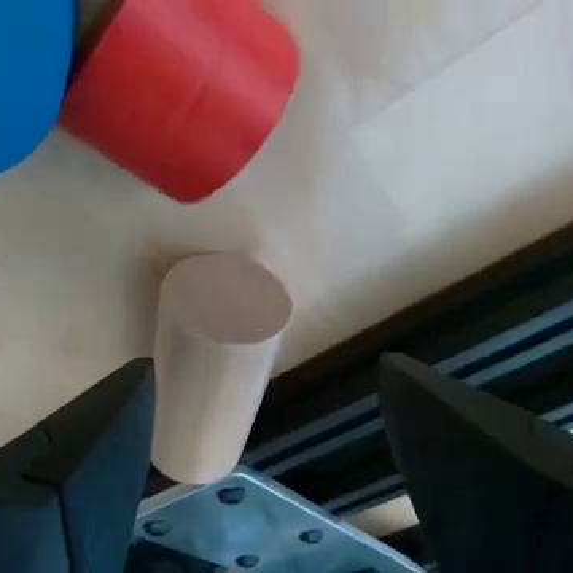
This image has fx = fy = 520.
the pale wooden cylinder aperture needed ... 1.1 in
the pale wooden cylinder distance to camera ... 4.5 in
direct distance the red block at (179, 96)–the pale wooden cylinder at (215, 365) ... 2.3 in
